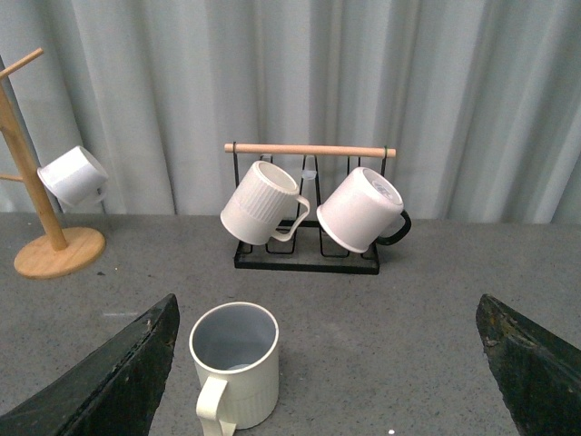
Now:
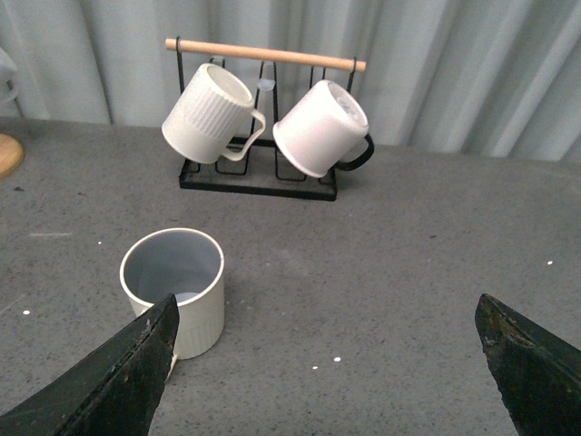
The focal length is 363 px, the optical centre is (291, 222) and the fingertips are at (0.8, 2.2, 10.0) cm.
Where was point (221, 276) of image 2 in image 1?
[276, 346]
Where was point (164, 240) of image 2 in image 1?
[226, 313]
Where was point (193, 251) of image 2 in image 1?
[251, 323]
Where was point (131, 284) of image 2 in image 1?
[198, 353]
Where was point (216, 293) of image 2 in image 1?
[271, 363]
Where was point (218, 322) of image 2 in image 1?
[273, 393]
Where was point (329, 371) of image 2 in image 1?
out of view
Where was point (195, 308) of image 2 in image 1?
[251, 376]
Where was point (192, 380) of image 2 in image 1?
out of view
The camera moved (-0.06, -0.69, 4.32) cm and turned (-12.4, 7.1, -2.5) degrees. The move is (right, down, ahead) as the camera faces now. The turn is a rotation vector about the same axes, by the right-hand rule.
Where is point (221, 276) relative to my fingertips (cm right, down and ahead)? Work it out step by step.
Same point in image 1: (276, 346)
Lens distortion: small
Corrected for the turn = (276, 346) rotated by (12.4, -7.1, 2.5) degrees = (229, 262)
Shift in y = 262 − 276 = -14 px
Pixels from centre = 262 − 222 = 40 px
Depth = (focal length × move down − pixels from centre × move ahead) / shift = (363 × (-0.69) − 40 × 4.32) / (-14) = (-250.47 − 172.8) / (-14) = -423.27 / (-14) = 30.2 cm
Right of the camera = (x − centre x) × depth / focal length = (221 − 291) × 30.2 / 363 = -5.8 cm
Down from the camera = (y − centre y) × depth / focal length = (276 − 222) × 30.2 / 363 = 4.5 cm
Offset = (right, down, depth) − fingertips = (-5.8, 4.5, 30.2) − (0.8, 2.2, 10.0) = (-6.6, 2.3, 20.2) cm
Would the fingertips close on that exact spot? no
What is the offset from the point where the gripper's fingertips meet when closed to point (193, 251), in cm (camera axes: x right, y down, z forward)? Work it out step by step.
Same point in image 1: (251, 323)
Lens distortion: small, but the point shifts too little to triangulate reliably
Depth by eye ≈ 33.7 cm
Right of the camera = (x − centre x) × depth / focal length = (193 − 291) × 33.7 / 363 = -9.1 cm
Down from the camera = (y − centre y) × depth / focal length = (251 − 222) × 33.7 / 363 = 2.7 cm
Offset = (right, down, depth) − fingertips = (-9.1, 2.7, 33.7) − (0.8, 2.2, 10.0) = (-9.9, 0.5, 23.7) cm
Would the fingertips close on that exact spot? no
